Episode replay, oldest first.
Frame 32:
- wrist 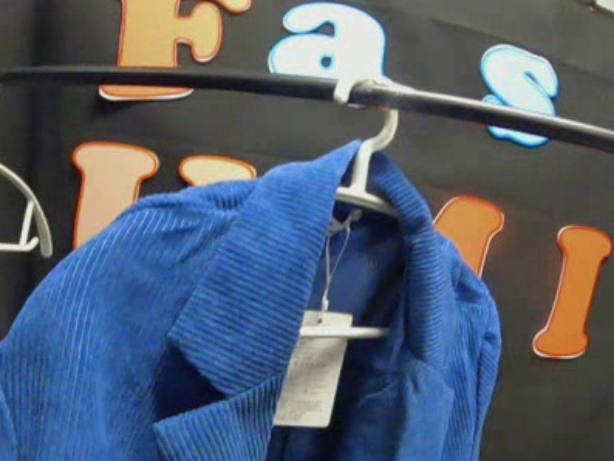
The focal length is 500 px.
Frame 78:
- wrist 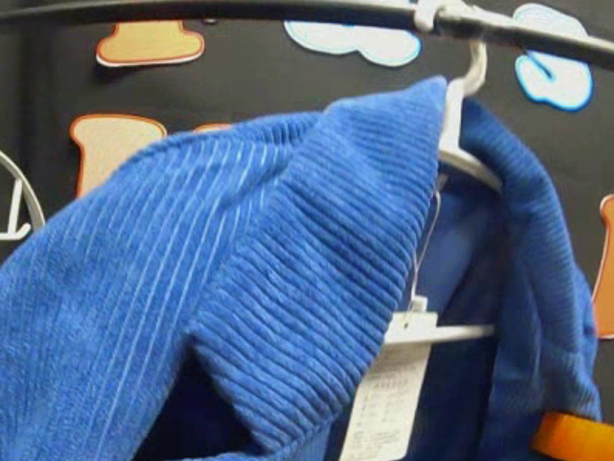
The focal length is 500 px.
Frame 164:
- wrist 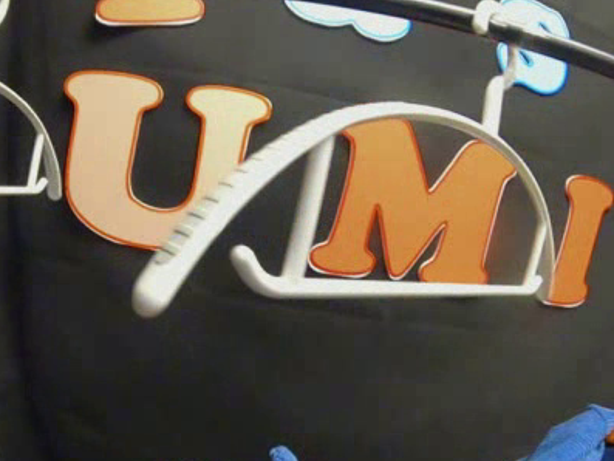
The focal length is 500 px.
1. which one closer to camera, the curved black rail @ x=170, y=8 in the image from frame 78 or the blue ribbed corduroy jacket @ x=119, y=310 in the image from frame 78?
the blue ribbed corduroy jacket
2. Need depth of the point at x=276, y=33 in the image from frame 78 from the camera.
about 0.739 m
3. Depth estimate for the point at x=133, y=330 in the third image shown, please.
about 0.778 m
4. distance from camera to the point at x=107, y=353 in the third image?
about 0.777 m
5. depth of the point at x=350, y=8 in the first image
about 0.869 m
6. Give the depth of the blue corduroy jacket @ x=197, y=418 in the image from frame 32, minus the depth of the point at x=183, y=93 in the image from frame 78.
-0.517 m
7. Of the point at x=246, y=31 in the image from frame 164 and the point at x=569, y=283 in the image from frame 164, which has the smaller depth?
the point at x=246, y=31 in the image from frame 164
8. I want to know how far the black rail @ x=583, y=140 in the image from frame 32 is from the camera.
about 0.303 m
